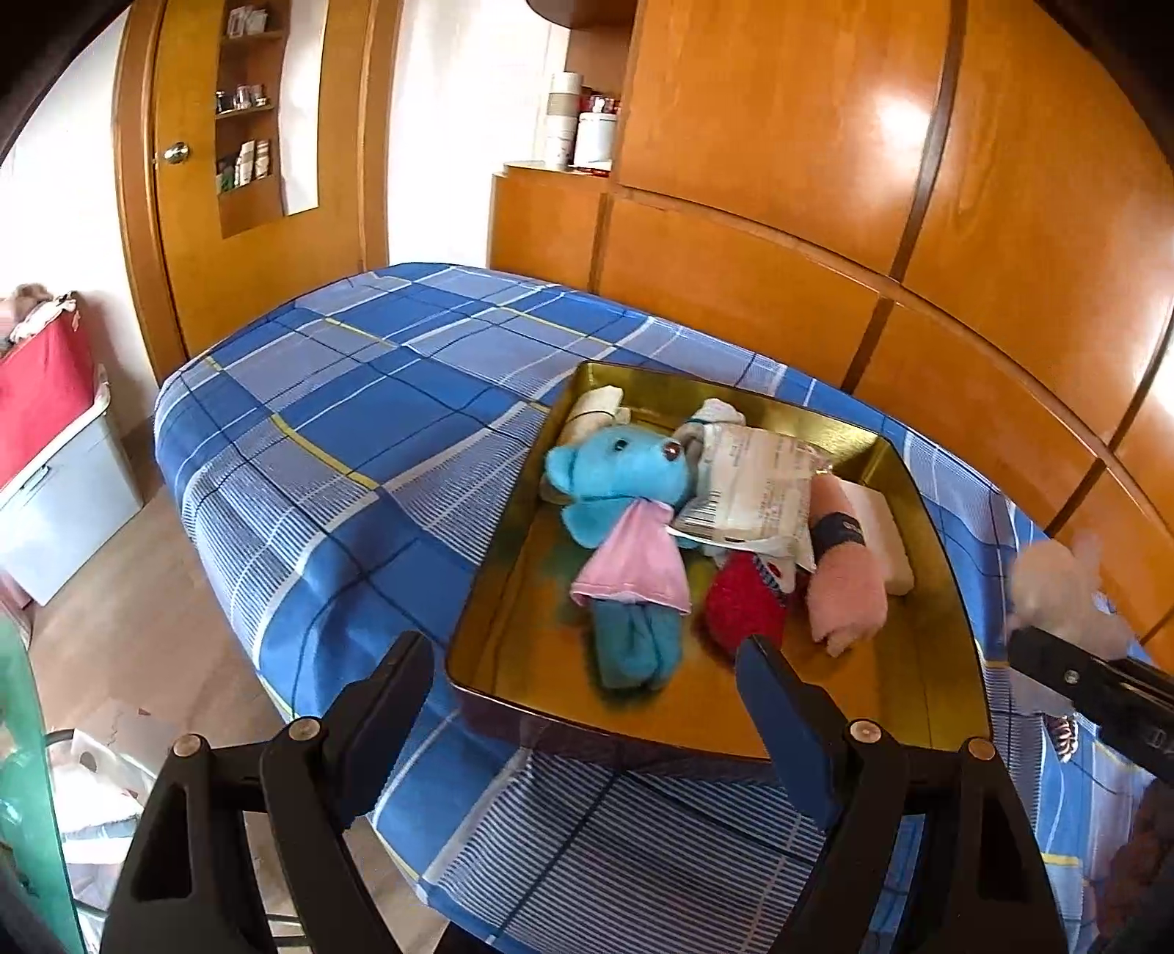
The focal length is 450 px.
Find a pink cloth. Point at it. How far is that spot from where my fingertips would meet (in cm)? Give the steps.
Where the fingertips would meet: at (583, 630), depth: about 13.1 cm
Pink cloth: at (637, 564), depth: about 21.3 cm
Ahead = object depth - fingertip depth = 21.3 - 13.1 = 8.2 cm
Right of the fingertips: about 2.6 cm
Down from the fingertips: about -1.0 cm
Distance = sqrt(ahead^2 + right^2 + down^2) = sqrt(8.2^2 + 2.6^2 + (-1.0)^2) = 8.7 cm
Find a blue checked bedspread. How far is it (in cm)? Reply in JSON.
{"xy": [340, 452], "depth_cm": 29.2}
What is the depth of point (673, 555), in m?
0.225
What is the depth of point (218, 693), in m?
0.649
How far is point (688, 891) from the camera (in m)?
0.134
